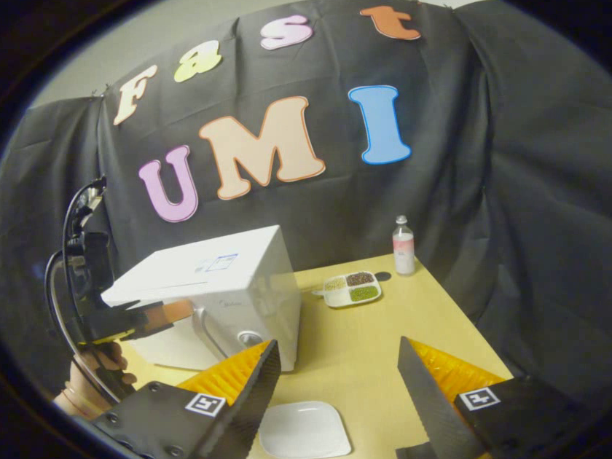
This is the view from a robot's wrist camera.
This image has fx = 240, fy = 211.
At what distance from the camera does the white microwave oven near 218,299 appear? Give it in millimetres.
313 millimetres

What's the distance from my viewpoint to the spot at pixel 403,225? Give it in millimetres.
596 millimetres

Assess if the small bottle near 403,245 is at a larger distance from the camera than the spot at pixel 460,366. Write 1 for yes and 0 for no.
1

Hey, which is nearer the camera, the spot at pixel 185,224 or the small divided tray near 350,288?
The small divided tray near 350,288

For the spot at pixel 354,160 and the spot at pixel 178,288, which is farther from the camera?
The spot at pixel 354,160

Quick one: depth of the spot at pixel 447,187? Give it in millimetres.
666 millimetres

